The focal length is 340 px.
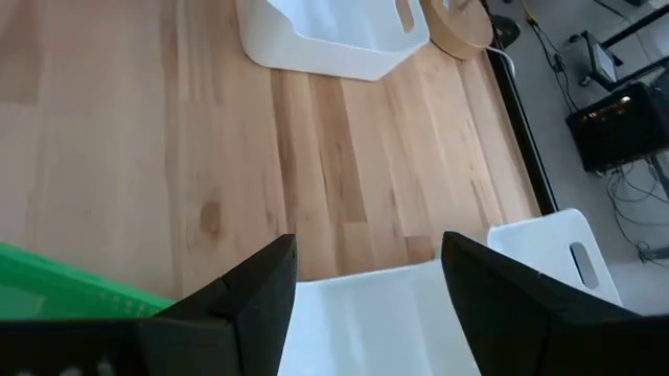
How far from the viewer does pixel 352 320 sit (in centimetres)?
30.6

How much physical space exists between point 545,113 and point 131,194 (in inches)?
116.03

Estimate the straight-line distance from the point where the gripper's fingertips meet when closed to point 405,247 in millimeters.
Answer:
271

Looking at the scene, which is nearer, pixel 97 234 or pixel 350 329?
pixel 97 234

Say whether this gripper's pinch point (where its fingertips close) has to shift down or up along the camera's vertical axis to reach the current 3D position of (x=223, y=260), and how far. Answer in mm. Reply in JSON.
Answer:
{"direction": "down", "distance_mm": 40}

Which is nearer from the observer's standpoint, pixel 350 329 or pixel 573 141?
pixel 350 329

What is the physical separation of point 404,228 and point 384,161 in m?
0.08

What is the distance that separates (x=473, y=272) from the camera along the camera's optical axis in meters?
0.09

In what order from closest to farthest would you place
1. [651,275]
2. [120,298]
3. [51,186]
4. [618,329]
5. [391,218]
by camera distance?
[618,329], [120,298], [51,186], [391,218], [651,275]

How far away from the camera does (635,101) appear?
231.4 centimetres

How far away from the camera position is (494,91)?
22.28 inches

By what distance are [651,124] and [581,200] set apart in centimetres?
63.1

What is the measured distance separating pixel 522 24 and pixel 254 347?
3.56 metres

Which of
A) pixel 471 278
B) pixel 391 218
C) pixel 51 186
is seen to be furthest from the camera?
pixel 391 218

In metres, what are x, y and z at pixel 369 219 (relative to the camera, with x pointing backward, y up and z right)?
(-0.357, -0.032, 0.030)

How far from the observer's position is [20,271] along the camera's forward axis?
17.5 cm

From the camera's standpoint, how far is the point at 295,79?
14.55 inches

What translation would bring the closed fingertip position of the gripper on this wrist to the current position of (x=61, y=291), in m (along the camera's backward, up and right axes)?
(-0.083, -0.040, -0.171)

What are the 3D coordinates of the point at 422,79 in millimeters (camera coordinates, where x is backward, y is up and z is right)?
(-481, 156, 117)

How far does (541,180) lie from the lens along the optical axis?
1.704 feet

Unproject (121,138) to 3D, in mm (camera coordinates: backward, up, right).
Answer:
(-267, 41, -174)

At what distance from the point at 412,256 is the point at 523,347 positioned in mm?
309

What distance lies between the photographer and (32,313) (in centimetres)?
20.7

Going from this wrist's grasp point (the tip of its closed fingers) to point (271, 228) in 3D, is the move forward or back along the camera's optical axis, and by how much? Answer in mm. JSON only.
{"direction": "forward", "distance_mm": 194}

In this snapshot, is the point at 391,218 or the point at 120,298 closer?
the point at 120,298

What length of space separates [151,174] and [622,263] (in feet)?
10.10

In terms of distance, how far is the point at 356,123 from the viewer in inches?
15.46
